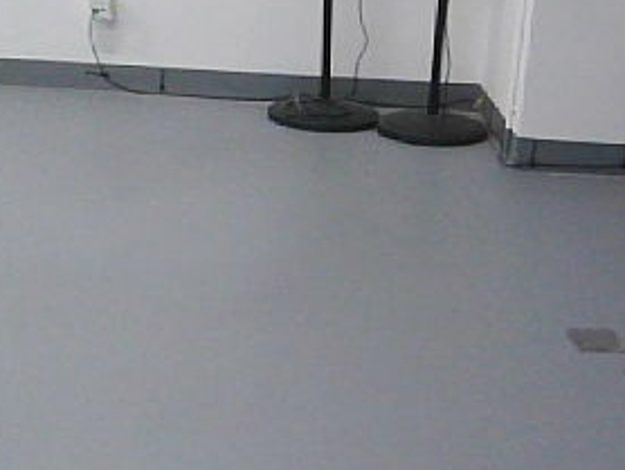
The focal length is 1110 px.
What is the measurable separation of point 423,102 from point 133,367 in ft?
7.45

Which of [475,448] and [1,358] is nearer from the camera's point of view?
[475,448]

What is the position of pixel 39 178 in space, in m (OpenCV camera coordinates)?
(-0.745, -0.153, 3.192)

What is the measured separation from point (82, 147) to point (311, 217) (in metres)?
0.88

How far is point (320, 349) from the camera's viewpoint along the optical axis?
223.2cm

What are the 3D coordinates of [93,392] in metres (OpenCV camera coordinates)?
(-0.388, 0.283, 2.040)

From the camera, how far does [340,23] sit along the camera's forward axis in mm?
4080

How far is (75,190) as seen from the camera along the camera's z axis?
122.89 inches

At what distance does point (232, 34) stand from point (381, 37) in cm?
53.8

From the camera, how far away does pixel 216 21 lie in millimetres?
4119

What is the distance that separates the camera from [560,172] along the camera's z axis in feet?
11.39

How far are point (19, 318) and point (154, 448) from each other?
0.60 meters

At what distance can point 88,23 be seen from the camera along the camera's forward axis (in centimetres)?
414.4

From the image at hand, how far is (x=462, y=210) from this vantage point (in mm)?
3087

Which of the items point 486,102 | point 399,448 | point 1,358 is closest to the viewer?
point 399,448

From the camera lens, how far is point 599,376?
2.15m

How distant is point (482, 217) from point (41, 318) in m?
1.25

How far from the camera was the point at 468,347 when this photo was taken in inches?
89.05

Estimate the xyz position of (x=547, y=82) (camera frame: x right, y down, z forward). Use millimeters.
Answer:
(731, -477, 3418)

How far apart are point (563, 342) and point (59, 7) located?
2541 millimetres

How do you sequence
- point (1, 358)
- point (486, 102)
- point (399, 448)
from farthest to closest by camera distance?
point (486, 102) > point (1, 358) > point (399, 448)

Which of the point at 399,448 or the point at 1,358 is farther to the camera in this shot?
the point at 1,358

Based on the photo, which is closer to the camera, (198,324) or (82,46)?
(198,324)
